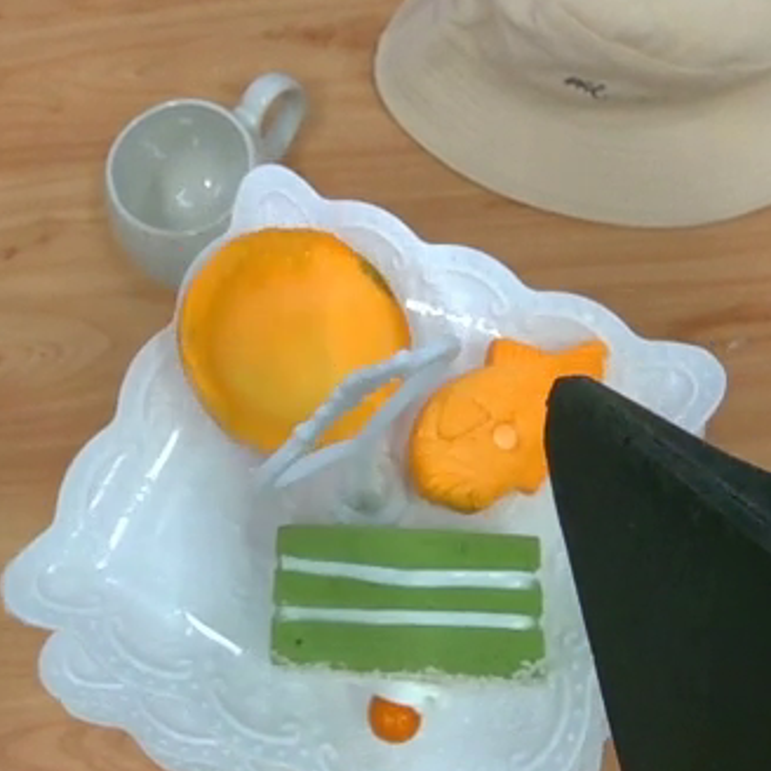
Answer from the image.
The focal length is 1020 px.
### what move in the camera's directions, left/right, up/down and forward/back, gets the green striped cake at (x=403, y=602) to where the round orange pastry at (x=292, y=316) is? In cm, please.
Left by 2.6 cm, then up by 6.9 cm, then forward by 1.6 cm.

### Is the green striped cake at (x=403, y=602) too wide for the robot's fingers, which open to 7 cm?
Nope.

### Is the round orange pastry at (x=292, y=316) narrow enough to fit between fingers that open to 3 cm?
Nope.

